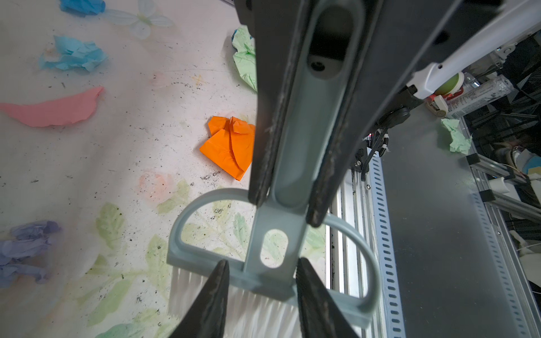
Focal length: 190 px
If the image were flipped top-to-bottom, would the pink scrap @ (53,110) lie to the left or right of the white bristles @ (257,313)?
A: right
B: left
B
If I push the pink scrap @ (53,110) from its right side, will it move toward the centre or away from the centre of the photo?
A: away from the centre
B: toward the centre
A
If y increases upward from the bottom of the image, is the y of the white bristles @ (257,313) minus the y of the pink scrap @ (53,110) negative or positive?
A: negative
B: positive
A
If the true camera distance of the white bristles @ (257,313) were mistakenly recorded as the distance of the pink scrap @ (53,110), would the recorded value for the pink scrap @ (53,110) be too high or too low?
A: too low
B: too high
A
